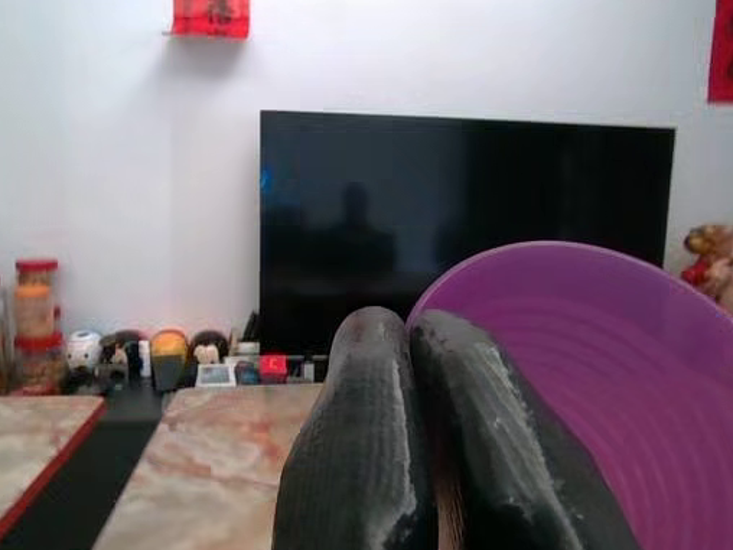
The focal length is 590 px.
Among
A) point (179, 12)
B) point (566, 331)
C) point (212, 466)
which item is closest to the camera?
point (566, 331)

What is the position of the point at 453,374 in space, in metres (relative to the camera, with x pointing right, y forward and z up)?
(0.011, 0.072, -0.012)

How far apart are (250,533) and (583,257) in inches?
18.87

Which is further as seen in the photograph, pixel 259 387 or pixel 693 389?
pixel 259 387

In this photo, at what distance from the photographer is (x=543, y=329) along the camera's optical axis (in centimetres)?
13.4

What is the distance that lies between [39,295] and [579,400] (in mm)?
1445

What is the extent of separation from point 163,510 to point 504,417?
56.9cm

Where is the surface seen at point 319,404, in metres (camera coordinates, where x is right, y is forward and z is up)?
(-0.006, 0.069, -0.015)

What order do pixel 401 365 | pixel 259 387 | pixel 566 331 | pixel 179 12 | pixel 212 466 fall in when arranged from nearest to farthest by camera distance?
pixel 401 365
pixel 566 331
pixel 212 466
pixel 259 387
pixel 179 12

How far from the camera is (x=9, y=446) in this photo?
2.240 ft

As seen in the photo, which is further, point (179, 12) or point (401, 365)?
point (179, 12)

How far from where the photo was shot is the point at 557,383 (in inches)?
5.47

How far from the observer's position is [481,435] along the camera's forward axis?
0.06 metres

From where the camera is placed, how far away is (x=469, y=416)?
6.5 cm

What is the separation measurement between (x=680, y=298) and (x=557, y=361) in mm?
29

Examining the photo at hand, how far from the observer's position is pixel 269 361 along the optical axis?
1.33 meters

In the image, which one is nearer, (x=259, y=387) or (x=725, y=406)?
(x=725, y=406)

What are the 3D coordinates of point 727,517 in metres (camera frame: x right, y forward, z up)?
(0.068, 0.111, -0.046)

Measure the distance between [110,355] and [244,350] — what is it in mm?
322

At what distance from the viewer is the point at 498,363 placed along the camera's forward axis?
0.07 meters

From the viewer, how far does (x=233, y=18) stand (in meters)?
1.48

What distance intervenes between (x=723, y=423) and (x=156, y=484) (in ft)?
1.95

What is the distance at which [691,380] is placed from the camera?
12.6cm
